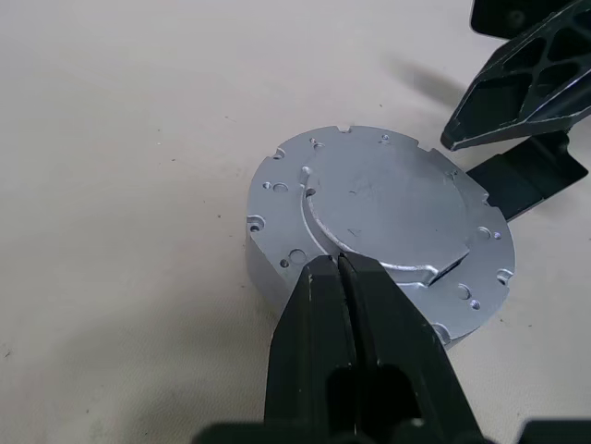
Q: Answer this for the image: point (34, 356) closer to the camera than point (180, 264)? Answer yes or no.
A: yes
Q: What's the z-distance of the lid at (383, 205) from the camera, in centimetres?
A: Roughly 11.9 centimetres.
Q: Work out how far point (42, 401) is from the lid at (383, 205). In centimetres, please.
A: Somewhere around 11.3 centimetres.
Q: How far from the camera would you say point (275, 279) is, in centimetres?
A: Around 10.7 centimetres.
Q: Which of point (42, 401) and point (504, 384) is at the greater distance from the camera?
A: The farther one is point (504, 384).
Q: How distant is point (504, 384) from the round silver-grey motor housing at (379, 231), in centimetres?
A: roughly 6.7 centimetres
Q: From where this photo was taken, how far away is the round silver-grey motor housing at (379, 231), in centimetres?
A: Around 11.2 centimetres.
